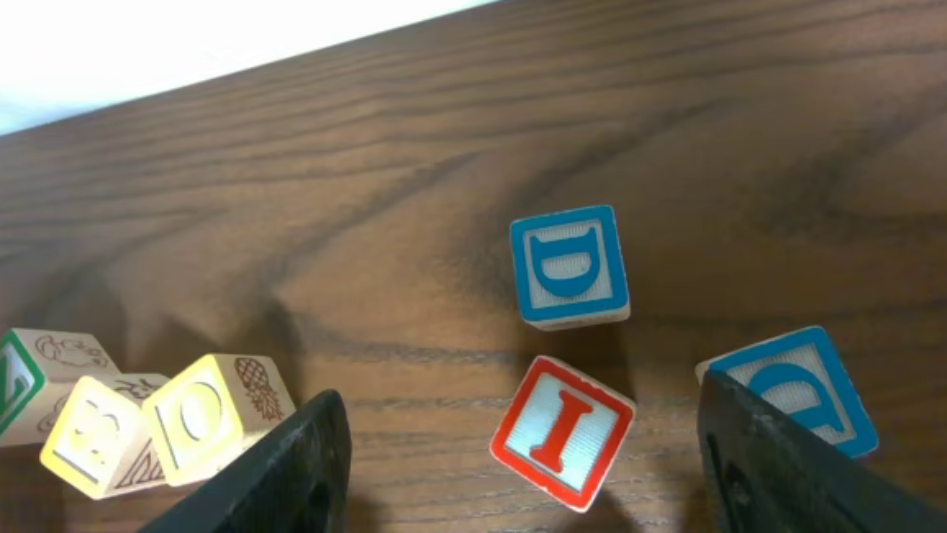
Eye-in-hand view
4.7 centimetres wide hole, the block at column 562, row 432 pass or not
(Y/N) Y
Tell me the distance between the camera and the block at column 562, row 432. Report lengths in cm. Approximately 13.8 centimetres
